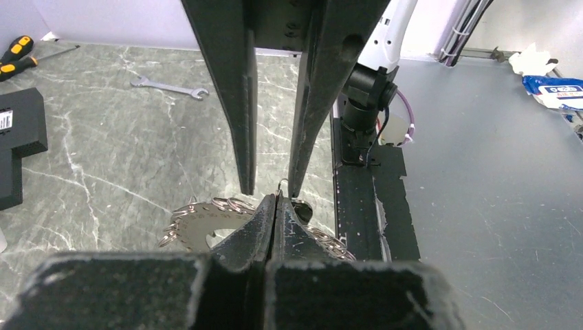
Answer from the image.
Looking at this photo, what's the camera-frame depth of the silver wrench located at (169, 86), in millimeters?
~627 mm.
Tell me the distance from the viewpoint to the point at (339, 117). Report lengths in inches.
~23.0 in.
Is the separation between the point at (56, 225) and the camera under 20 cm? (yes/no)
No.
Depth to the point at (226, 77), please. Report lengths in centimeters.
~10.9 cm.
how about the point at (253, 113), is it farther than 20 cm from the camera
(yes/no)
No.
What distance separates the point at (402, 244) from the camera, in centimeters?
~43.2 cm.
